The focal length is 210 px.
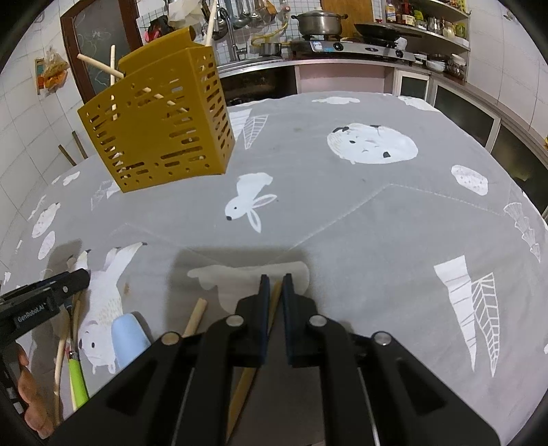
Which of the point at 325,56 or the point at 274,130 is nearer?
the point at 274,130

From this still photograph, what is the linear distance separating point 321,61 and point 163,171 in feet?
3.02

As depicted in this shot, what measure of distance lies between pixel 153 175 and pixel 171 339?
7.79 inches

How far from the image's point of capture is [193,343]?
6.8 centimetres

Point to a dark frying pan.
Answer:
(378,30)

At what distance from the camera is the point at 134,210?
19.2 cm

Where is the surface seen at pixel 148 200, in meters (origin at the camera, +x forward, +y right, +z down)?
(0.198, -0.136, -0.027)

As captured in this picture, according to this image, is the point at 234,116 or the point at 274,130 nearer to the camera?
the point at 274,130

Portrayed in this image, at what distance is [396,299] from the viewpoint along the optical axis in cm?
10.6

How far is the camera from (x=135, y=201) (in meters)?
0.20

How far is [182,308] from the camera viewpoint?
0.393 feet

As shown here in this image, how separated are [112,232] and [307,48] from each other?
1.12 meters

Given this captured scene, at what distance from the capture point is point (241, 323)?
0.07 metres

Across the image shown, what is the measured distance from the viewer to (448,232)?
12.5 cm

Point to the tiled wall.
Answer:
[20, 113]

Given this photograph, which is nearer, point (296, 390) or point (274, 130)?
point (296, 390)

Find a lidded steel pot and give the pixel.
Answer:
[320, 21]

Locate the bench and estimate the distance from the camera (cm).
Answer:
[377, 219], 14.4 cm

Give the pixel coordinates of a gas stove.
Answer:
(356,46)

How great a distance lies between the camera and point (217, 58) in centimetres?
101.8

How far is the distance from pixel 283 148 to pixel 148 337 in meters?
0.21

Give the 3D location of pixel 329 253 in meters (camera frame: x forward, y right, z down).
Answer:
(0.133, 0.036, 0.018)
